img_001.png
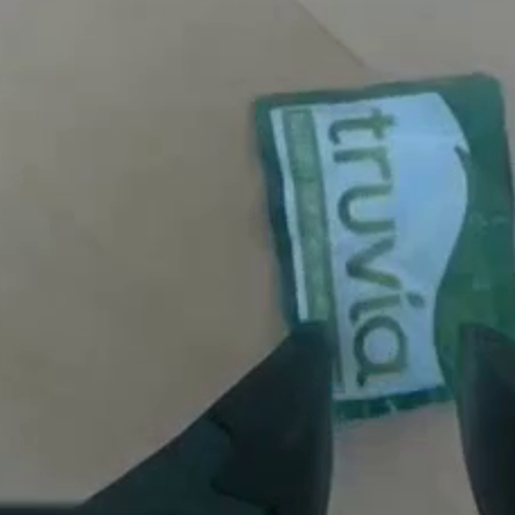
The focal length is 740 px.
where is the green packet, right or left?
right
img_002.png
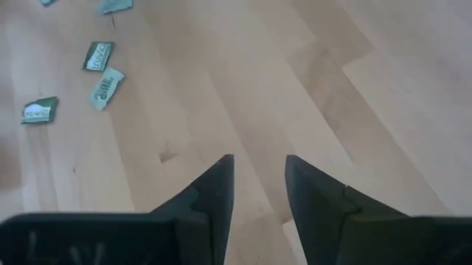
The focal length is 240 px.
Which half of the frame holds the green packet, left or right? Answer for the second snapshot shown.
left
